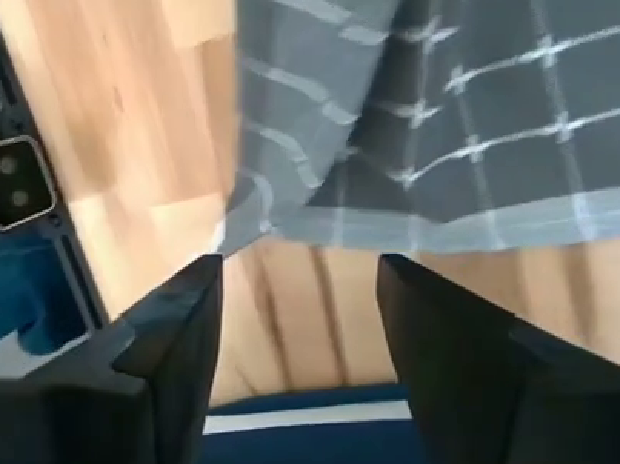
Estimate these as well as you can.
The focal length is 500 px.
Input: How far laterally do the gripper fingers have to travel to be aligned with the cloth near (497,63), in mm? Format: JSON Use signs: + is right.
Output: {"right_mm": 81}
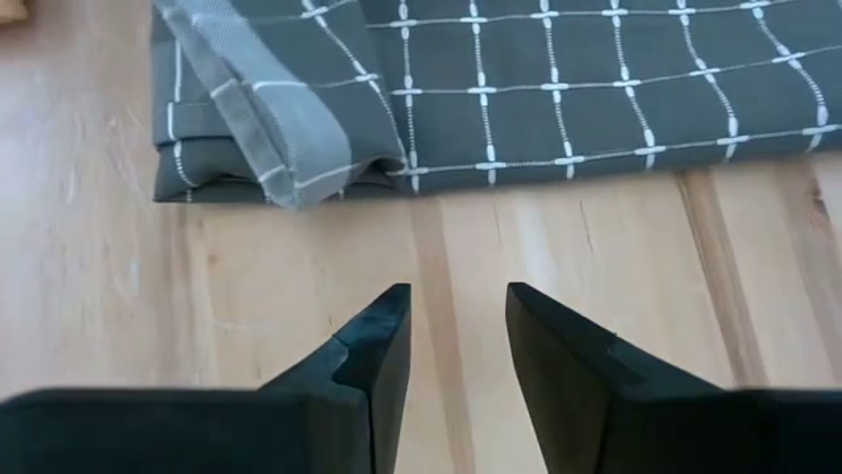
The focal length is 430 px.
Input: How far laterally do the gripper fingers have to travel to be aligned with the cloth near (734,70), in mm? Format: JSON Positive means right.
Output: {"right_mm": 120}
